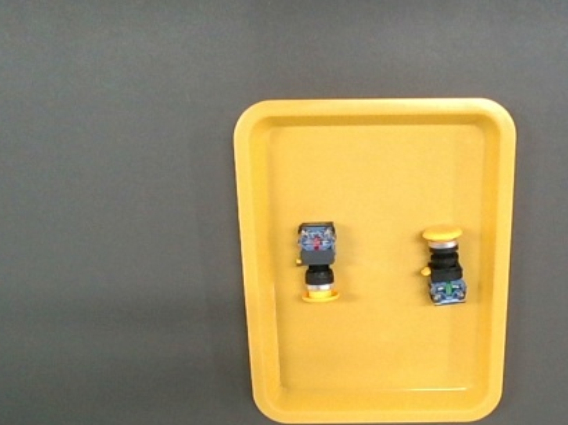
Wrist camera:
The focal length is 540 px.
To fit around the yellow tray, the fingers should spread 26.4 cm.
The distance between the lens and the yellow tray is 53.3 cm.
